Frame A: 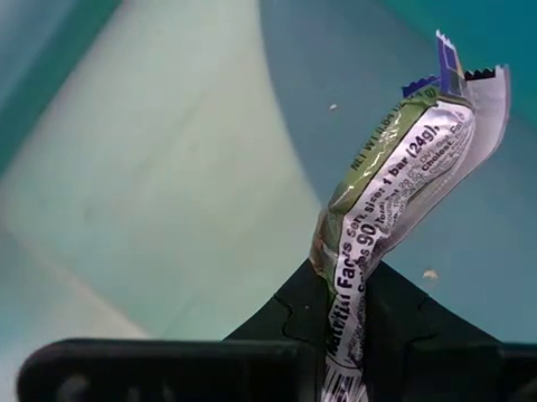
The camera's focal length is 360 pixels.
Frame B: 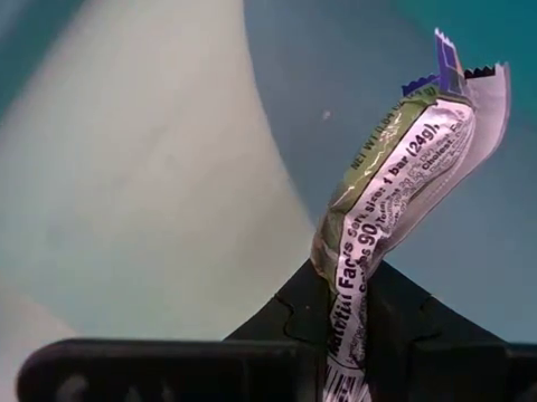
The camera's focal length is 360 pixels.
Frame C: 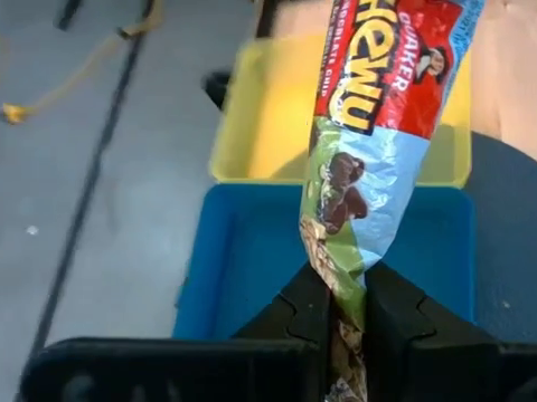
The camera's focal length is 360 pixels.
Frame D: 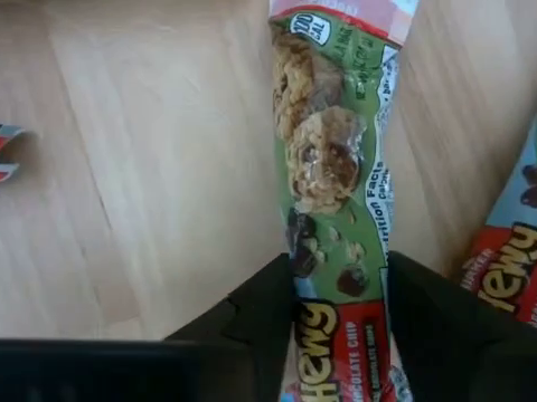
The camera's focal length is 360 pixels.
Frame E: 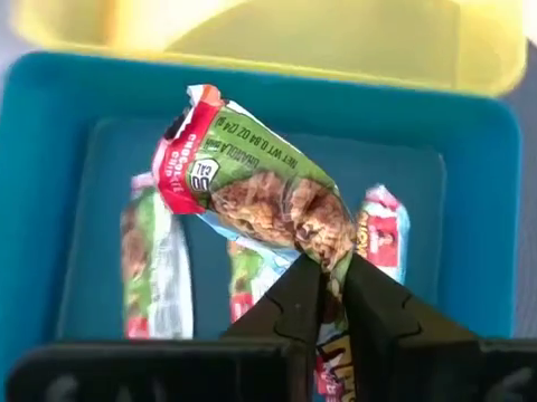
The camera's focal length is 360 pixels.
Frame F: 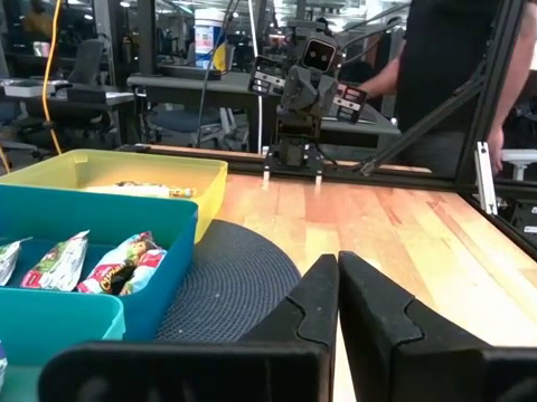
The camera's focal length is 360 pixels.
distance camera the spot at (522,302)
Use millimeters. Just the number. 390
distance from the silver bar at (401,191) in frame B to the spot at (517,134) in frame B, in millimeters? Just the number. 72
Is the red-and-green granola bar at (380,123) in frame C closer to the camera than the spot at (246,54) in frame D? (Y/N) Y
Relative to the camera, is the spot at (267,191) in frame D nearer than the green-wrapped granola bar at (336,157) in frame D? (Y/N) N
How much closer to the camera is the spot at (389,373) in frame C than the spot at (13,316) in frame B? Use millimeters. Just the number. 69
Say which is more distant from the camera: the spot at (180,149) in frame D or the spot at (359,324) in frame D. spot at (180,149) in frame D
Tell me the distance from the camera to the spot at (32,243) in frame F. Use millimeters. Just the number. 451
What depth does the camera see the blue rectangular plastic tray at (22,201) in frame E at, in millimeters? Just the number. 207
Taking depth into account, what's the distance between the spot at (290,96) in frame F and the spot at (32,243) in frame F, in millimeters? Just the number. 395
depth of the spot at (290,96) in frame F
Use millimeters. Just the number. 557
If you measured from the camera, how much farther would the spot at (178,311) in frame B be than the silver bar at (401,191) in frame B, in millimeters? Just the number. 50
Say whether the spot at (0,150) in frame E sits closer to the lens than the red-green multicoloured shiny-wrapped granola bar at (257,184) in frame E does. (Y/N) N
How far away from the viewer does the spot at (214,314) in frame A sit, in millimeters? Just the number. 147
